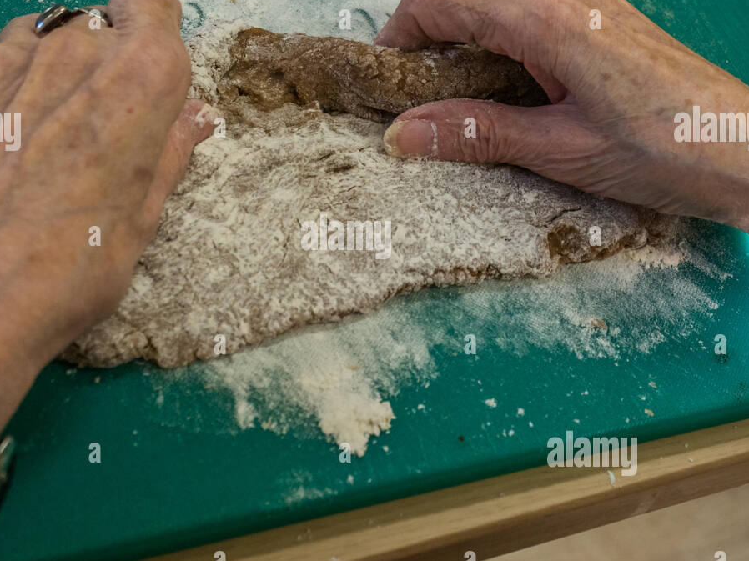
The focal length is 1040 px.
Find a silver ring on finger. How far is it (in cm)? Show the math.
Position in the image: (64, 16)
Opposite edges: (34, 21), (106, 12)
Span in the image = sqrt((106 - 34)**2 + (21 - 12)**2) = 73 px
Physical span ~ 2.6 cm
Depth = focal length * physical span / span in the image = 1040 * 2.6 / 73 = 37.0 cm
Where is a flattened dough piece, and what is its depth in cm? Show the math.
Position in the image: (334, 179)
Opposite edges: (68, 348), (671, 218)
Span in the image = sqrt((671 - 68)**2 + (348 - 218)**2) = 617 px
Physical span ~ 24.1 cm
Depth = focal length * physical span / span in the image = 1040 * 24.1 / 617 = 40.6 cm
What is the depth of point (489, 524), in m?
0.372
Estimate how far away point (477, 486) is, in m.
0.381
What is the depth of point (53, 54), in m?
0.366
